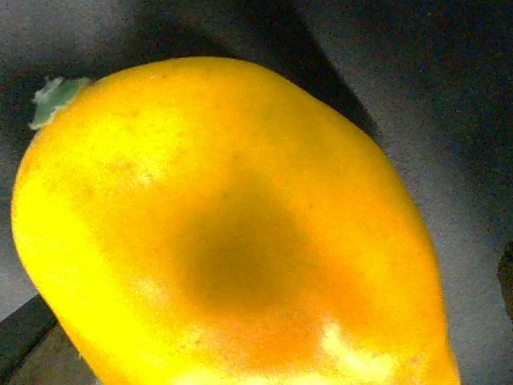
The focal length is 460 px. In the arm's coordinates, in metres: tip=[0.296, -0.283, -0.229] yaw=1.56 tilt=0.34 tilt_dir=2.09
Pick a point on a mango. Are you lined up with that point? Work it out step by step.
Mango: pixel (238, 261)
Spot straight below the gripper: (299, 254)
Error right in the picture ≈ -0.019 m
Error up in the picture ≈ 0.018 m
Picture right, in the arm's axes = (cos(yaw), sin(yaw)) = (cos(1.56), sin(1.56)) = (0.011, 1.000)
Picture up, in the arm's axes = (-sin(yaw), cos(yaw)) = (-1.000, 0.011)
Move = error right * picture right + error up * picture up = -0.019 * (0.011, 1.000) + 0.018 * (-1.000, 0.011) = (-0.018, -0.019) m
Target = tip + move = (0.296, -0.283) + (-0.018, -0.019) = (0.278, -0.302) m
Distance to move = sqrt((-0.018)^2 + (-0.019)^2) = 0.026 m
Lined up (within 0.02 m)? 0.026 >= 0.02, so no
